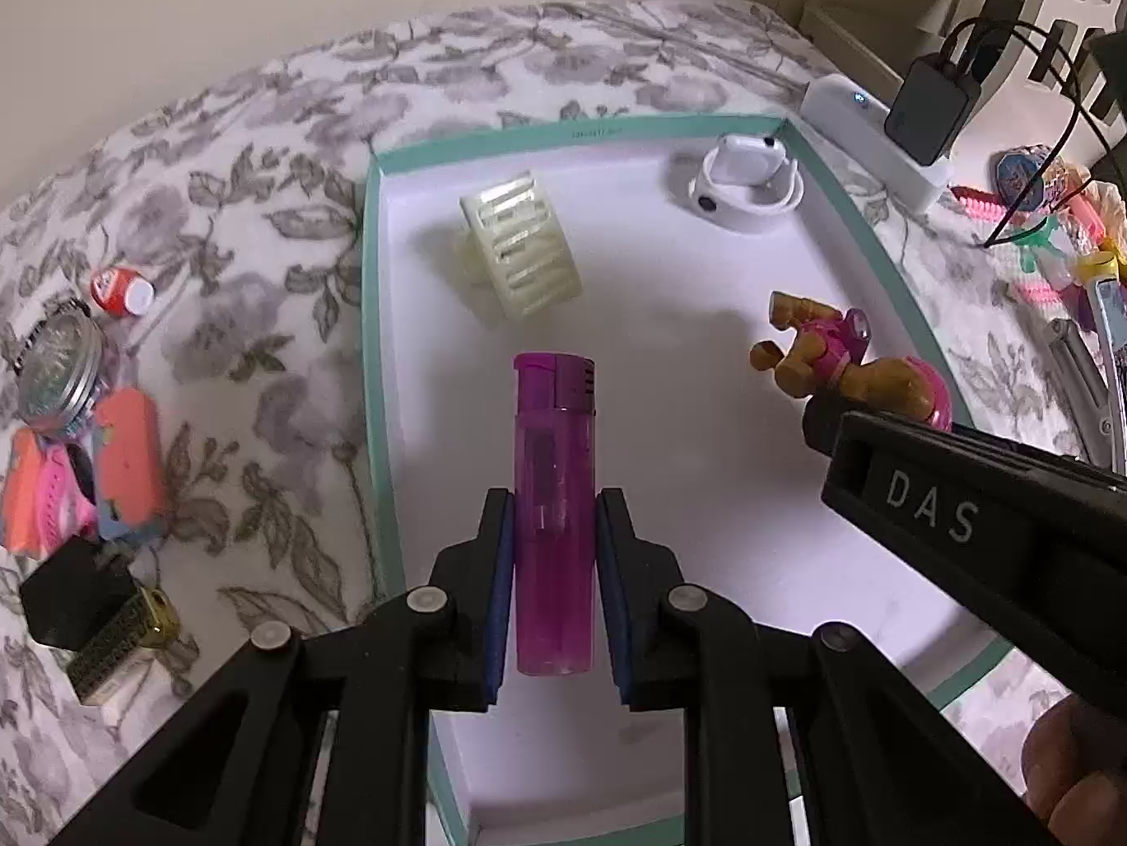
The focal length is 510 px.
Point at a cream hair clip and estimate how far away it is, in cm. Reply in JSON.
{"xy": [523, 246], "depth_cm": 17.5}
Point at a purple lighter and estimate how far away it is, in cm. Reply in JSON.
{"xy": [553, 493], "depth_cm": 11.4}
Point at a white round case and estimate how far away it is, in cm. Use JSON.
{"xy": [749, 184], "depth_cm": 25.0}
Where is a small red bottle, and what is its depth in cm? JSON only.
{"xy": [119, 292], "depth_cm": 20.1}
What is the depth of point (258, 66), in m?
0.333
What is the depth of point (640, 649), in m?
0.070
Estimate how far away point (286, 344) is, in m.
0.207
